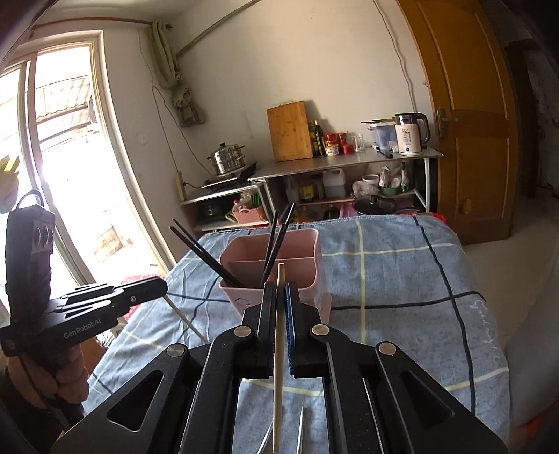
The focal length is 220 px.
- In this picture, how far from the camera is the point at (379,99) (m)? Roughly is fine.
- 1.19 m.
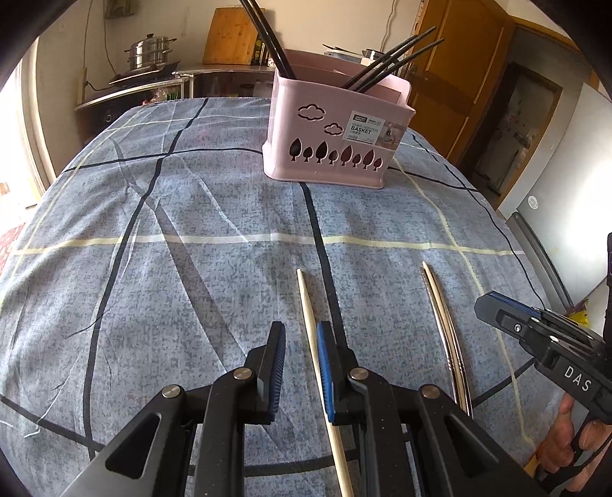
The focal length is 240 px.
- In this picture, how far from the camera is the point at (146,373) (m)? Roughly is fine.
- 0.10 m.
